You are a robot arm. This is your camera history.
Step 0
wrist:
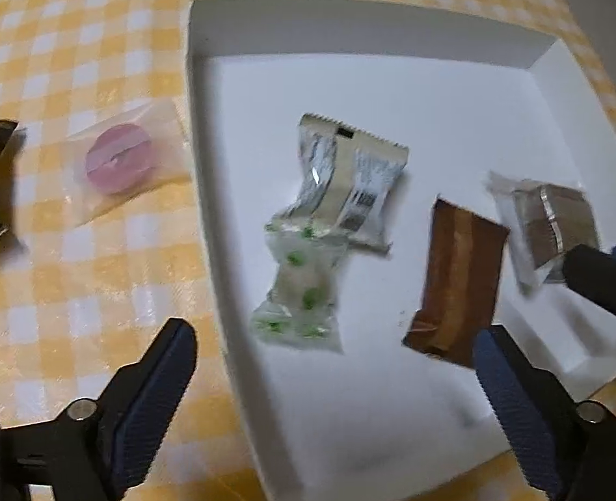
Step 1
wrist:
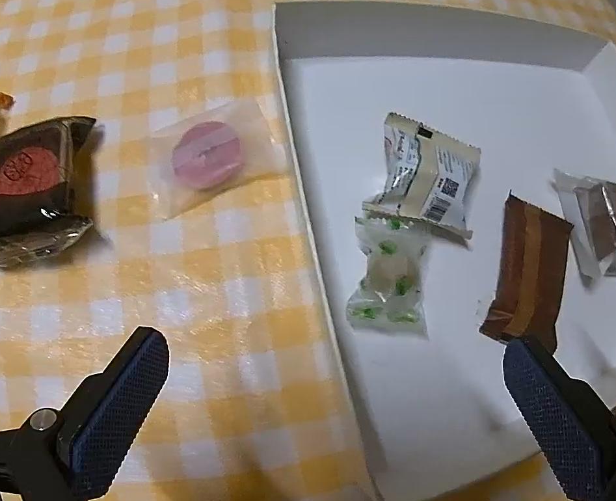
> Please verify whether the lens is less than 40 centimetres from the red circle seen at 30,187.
yes
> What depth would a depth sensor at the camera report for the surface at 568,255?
about 24.4 centimetres
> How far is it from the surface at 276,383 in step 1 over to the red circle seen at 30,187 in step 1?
about 18.8 centimetres
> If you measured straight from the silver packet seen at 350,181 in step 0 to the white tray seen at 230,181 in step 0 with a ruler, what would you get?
about 6.8 centimetres
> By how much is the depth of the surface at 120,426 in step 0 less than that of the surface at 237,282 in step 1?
16.9 centimetres
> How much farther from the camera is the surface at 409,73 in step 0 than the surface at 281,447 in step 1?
5.1 centimetres
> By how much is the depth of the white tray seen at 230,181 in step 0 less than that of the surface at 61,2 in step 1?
5.4 centimetres
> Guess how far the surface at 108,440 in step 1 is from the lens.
about 7.5 centimetres
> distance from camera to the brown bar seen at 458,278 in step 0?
about 21.9 centimetres
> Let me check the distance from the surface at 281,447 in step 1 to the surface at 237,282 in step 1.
about 10.0 centimetres
